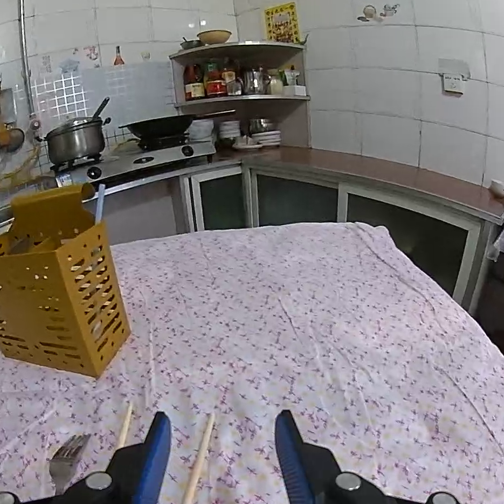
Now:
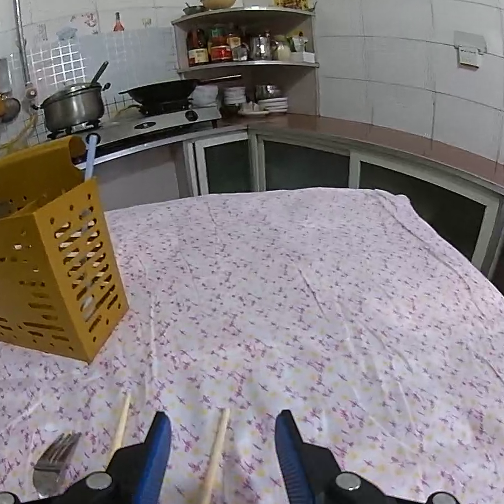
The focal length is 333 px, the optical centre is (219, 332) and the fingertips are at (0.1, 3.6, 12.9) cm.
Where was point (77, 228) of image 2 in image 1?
[89, 263]
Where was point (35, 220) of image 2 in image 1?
[57, 256]
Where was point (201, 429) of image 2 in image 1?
[191, 430]
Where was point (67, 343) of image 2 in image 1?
[78, 360]
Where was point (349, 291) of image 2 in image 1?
[321, 317]
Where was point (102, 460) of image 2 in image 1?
[107, 456]
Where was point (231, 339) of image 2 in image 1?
[217, 358]
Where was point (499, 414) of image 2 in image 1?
[454, 417]
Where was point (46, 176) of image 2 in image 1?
[59, 216]
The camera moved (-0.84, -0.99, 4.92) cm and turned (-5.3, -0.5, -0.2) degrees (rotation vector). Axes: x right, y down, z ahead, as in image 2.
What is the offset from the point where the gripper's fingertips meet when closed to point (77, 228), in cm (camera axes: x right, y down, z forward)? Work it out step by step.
Same point in image 1: (89, 263)
Lens distortion: too large to triangulate
Depth by eye ≈ 22.0 cm
Right of the camera ≈ -10.5 cm
Down from the camera ≈ -7.6 cm
Offset = (right, down, depth) - fingertips = (-10.5, -7.6, 22.0) - (0.1, 3.6, 12.9) = (-10.6, -11.2, 9.1) cm
Between the fingers? no
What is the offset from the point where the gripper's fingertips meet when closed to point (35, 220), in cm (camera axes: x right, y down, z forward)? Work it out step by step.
Same point in image 1: (57, 256)
Lens distortion: too large to triangulate
Depth by eye ≈ 17.8 cm
Right of the camera ≈ -11.6 cm
Down from the camera ≈ -7.1 cm
Offset = (right, down, depth) - fingertips = (-11.6, -7.1, 17.8) - (0.1, 3.6, 12.9) = (-11.7, -10.7, 4.9) cm
Between the fingers? no
